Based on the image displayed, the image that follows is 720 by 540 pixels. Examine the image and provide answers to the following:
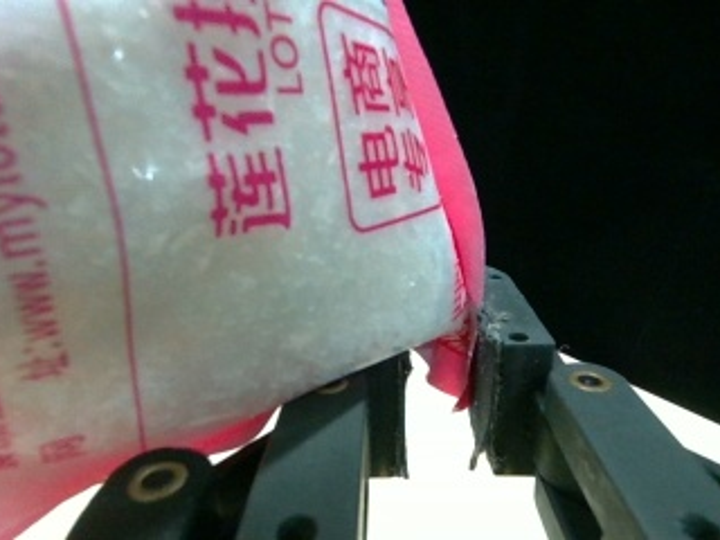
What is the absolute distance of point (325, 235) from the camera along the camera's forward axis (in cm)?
6.7

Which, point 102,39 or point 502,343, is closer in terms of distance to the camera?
point 102,39

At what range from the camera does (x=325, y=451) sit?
0.198 feet

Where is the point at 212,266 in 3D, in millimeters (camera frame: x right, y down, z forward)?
(-18, 0, 60)

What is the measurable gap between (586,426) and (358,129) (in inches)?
1.97

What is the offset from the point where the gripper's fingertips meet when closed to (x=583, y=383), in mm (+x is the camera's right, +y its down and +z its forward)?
(18, 10, -40)

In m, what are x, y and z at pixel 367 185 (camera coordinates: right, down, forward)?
(0.001, -0.012, 0.069)

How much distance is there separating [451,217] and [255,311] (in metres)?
0.038

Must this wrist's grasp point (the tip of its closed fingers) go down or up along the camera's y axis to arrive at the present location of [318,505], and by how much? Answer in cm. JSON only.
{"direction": "down", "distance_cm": 1.8}

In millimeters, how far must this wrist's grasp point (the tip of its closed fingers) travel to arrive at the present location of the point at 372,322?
41

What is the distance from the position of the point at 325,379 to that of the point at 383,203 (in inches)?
1.07

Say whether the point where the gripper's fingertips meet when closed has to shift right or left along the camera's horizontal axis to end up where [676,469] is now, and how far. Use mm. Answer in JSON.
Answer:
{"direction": "right", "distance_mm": 20}

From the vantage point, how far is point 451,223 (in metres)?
0.083

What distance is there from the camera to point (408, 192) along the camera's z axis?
74 mm

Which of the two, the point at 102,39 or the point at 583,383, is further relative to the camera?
the point at 583,383

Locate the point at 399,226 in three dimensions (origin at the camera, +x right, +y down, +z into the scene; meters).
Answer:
(0.006, -0.007, 0.073)

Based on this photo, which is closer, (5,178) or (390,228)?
(5,178)

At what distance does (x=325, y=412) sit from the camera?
0.068 metres

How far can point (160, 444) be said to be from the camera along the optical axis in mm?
65

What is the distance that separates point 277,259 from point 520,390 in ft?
0.144

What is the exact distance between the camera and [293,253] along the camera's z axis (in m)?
0.065

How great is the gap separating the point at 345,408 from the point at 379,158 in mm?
36

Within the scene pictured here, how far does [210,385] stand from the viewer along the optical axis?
0.213 feet

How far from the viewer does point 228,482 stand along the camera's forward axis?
6.4cm
